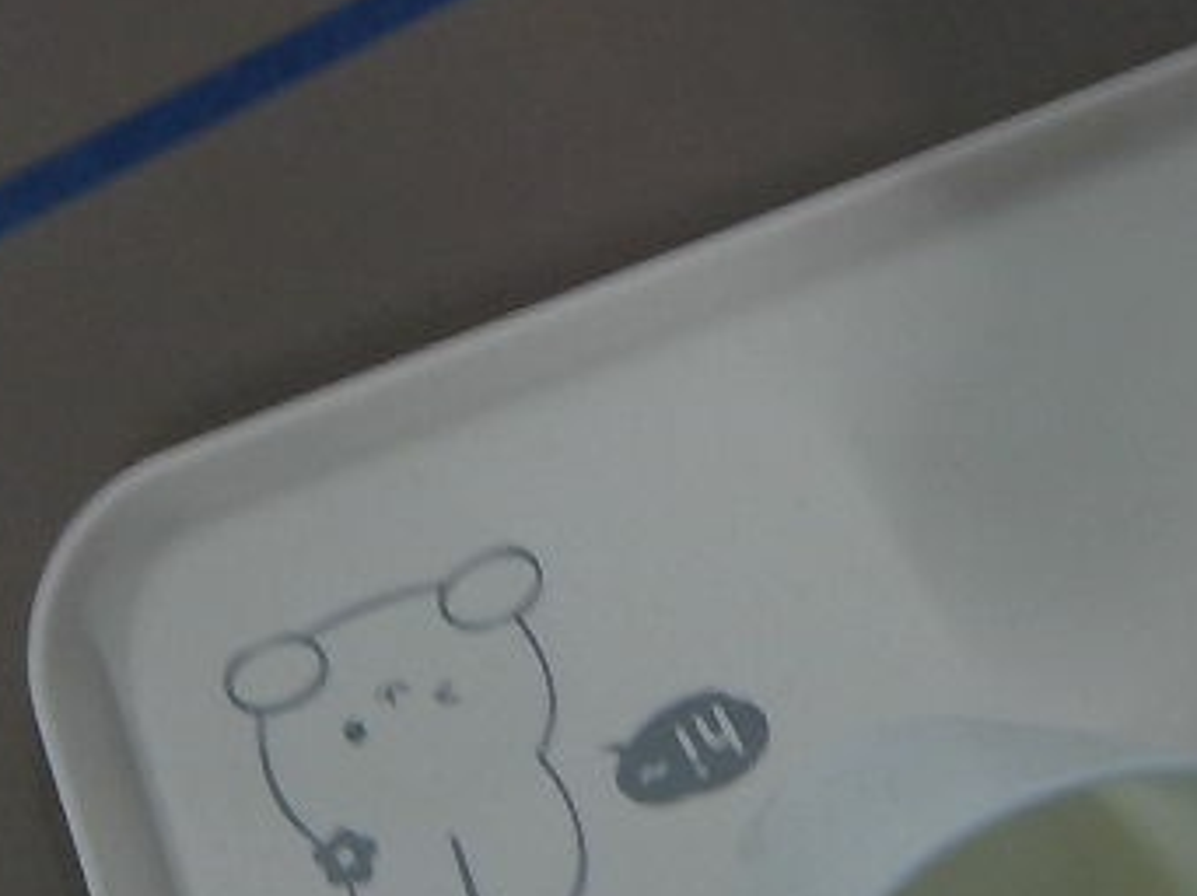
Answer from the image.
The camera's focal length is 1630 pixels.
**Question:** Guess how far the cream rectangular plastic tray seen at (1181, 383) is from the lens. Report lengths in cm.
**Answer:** 30.0 cm.

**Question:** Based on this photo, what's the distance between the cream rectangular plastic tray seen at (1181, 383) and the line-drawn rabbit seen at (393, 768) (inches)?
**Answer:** 6.3 in.

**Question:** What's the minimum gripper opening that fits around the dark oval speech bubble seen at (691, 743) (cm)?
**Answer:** 1.6 cm.

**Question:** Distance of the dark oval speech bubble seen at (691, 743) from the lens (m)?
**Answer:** 0.289 m.

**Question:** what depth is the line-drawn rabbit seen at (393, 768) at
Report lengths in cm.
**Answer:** 28.9 cm.

